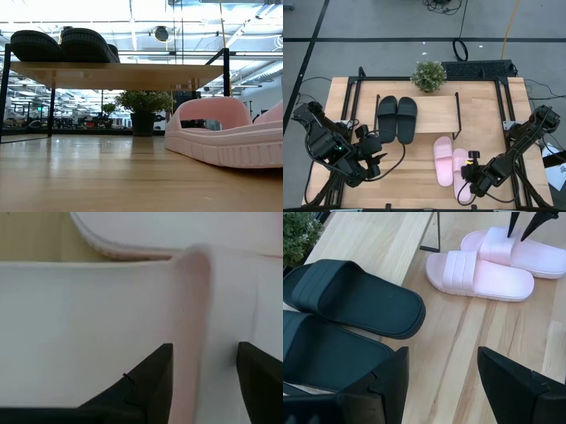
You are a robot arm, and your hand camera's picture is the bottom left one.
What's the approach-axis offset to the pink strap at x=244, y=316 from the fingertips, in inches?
Something like 0.3 in.
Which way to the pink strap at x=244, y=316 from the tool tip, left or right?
It's right for the pink strap at x=244, y=316.
